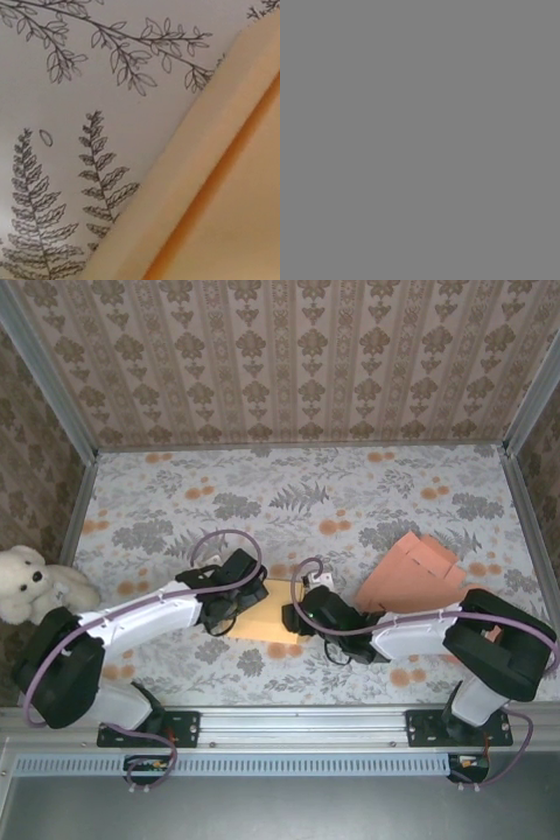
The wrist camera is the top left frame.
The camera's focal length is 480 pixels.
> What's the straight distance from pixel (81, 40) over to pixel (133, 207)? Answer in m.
0.049 metres
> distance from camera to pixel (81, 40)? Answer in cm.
It's about 13.7 centimetres away.
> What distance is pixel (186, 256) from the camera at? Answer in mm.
I'd say 103 millimetres.
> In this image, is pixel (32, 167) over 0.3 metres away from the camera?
No.
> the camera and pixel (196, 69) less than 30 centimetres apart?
Yes.
